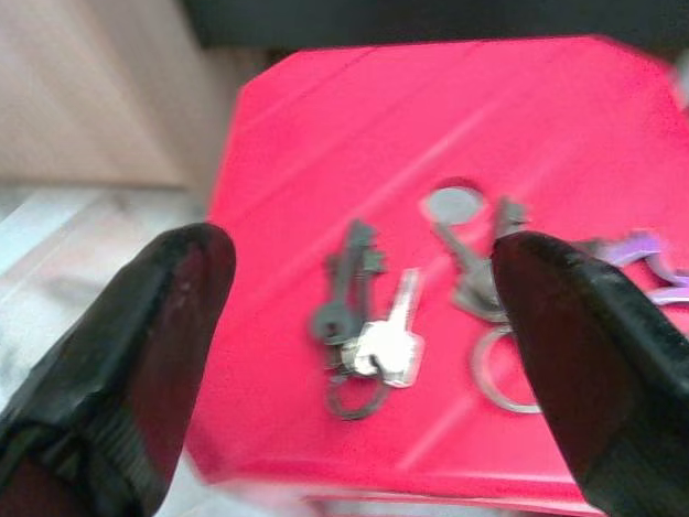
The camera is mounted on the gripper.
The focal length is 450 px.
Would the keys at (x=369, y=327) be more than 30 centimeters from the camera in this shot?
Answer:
no
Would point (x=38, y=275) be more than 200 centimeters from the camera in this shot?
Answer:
no
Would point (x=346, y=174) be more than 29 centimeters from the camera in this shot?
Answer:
no
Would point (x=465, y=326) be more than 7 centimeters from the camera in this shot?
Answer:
yes
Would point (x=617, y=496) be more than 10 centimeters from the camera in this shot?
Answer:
no
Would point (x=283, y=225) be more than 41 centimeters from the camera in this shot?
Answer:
no
